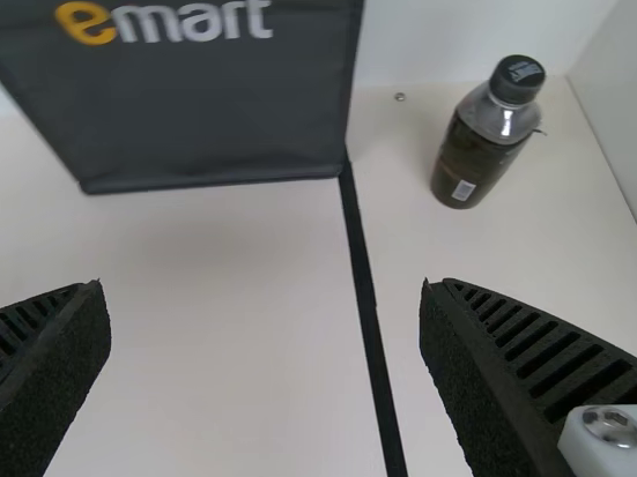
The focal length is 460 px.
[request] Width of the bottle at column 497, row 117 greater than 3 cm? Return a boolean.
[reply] True
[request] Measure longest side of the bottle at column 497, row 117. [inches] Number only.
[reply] 6.4
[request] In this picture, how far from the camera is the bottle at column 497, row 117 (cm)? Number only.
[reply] 38.5
